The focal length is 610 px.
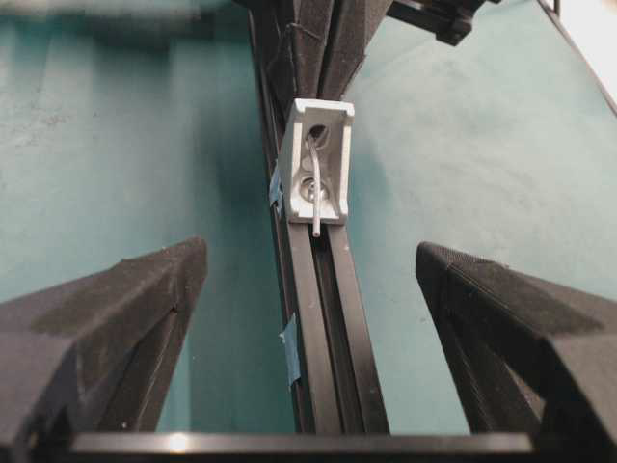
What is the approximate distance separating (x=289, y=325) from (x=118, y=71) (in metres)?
0.161

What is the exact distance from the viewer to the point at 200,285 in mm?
162

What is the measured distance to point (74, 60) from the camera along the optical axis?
27.6 cm

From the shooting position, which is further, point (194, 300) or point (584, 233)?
point (584, 233)

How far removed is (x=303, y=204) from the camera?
192mm

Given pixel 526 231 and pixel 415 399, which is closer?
pixel 415 399

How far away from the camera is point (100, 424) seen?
121 millimetres

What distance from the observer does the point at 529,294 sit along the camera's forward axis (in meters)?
0.114

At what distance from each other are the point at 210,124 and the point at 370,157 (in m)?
0.073

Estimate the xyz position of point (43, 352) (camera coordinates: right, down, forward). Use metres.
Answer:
(-0.037, 0.018, 0.089)

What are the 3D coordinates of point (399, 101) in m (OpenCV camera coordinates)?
(0.051, -0.063, 0.309)

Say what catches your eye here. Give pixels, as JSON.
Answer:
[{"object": "wire", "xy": [316, 183]}]

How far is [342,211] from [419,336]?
0.060m

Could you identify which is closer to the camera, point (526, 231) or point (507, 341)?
point (507, 341)

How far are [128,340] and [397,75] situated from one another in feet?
0.821

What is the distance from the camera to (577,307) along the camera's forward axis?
4.20 inches

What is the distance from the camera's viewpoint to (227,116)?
0.900ft

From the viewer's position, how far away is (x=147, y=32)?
11.85 inches
